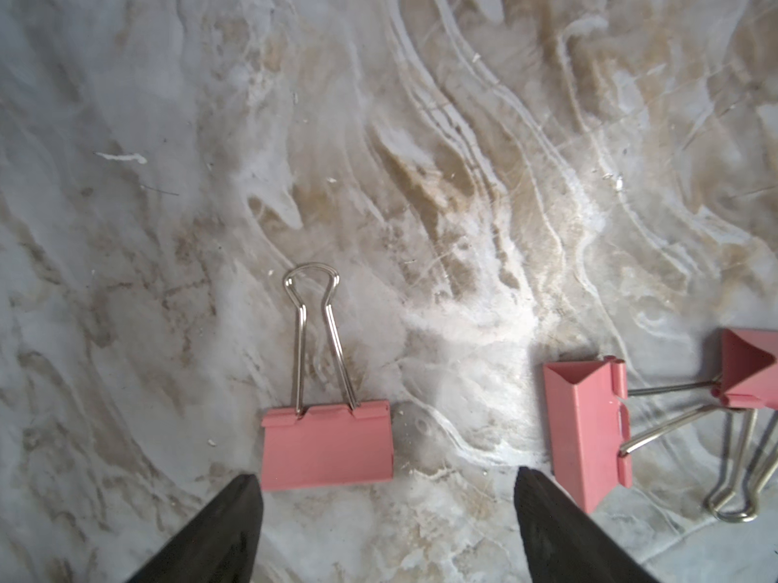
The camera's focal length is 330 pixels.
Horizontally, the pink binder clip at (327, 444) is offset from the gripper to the left.
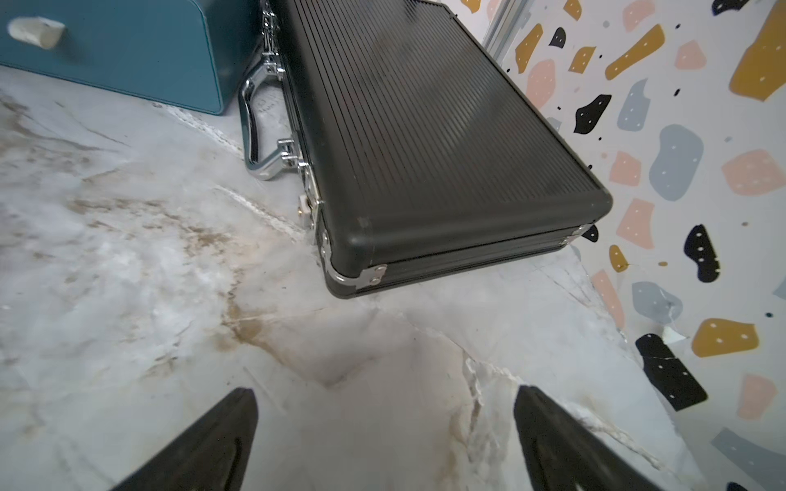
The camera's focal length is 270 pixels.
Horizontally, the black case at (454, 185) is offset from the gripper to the right.
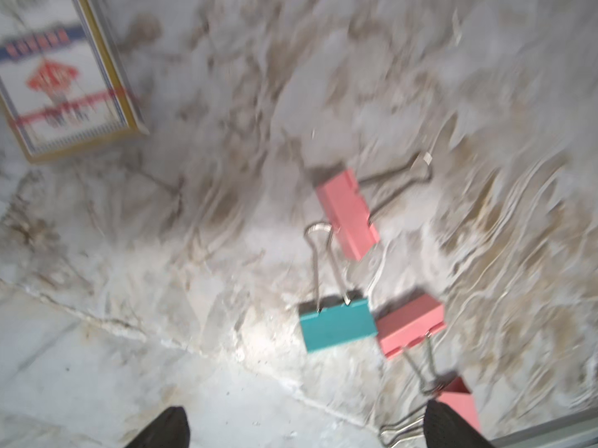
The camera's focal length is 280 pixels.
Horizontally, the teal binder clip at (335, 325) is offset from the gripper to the right.
